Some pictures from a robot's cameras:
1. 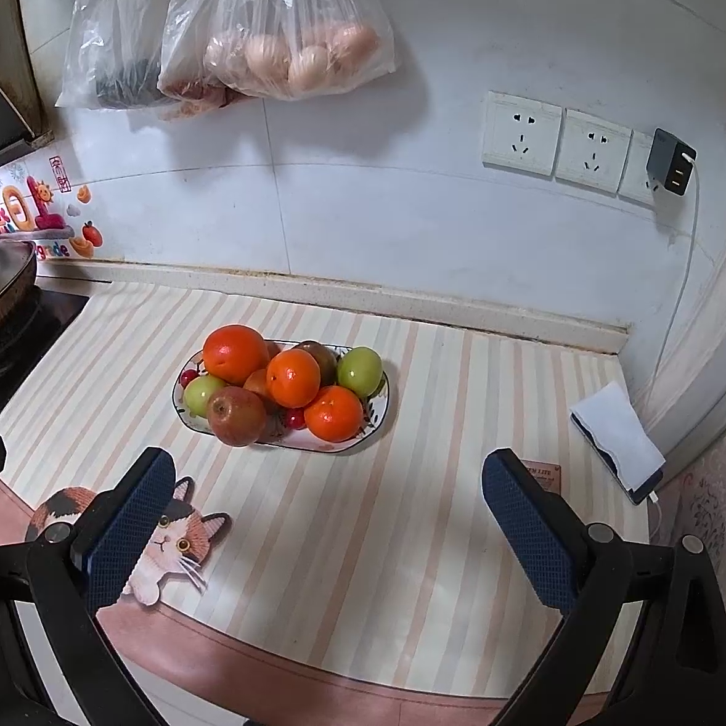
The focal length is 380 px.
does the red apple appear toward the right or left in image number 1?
Left
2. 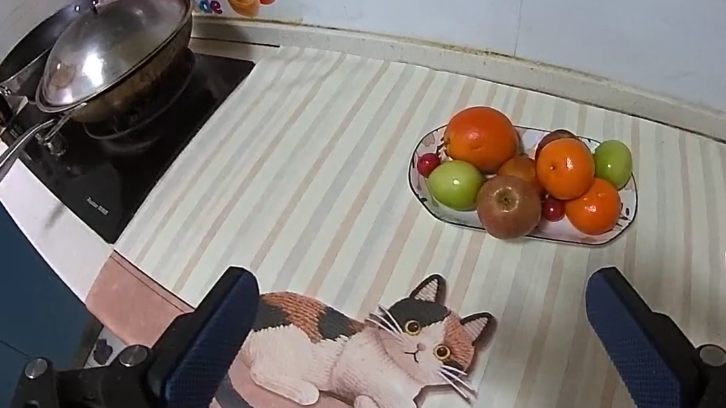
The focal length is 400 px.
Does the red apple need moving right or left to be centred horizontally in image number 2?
Left
